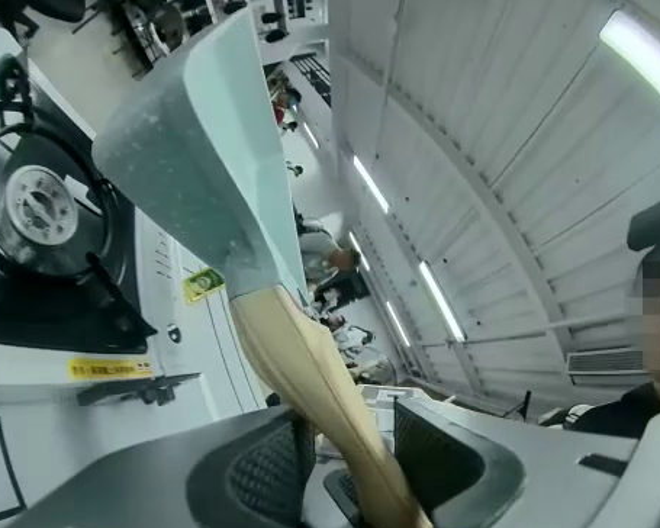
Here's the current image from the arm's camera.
Query: How much distance separates the camera from pixel column 444, row 383, in meters? Leave out the unit.
Result: 3.86
Query: Which has the lower depth value, pixel column 528, row 232 or pixel column 411, row 158?
Result: pixel column 528, row 232
Query: Taking depth into account, what's the distance between pixel column 528, row 232 and pixel column 428, row 113, in meters? Leave out the unit.
Result: 1.76
Query: How far from pixel column 462, row 267 is pixel column 411, row 158, in meters? Leave out the unit.
Result: 1.72
